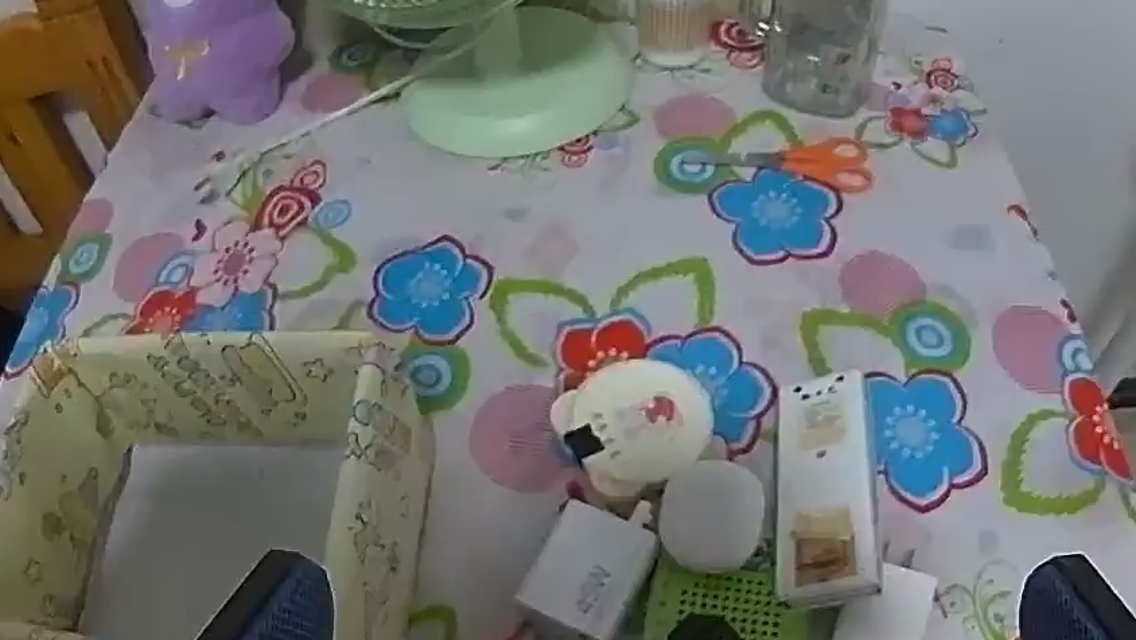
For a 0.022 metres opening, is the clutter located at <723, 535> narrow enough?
No
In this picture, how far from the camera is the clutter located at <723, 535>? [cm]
About 36.3 centimetres
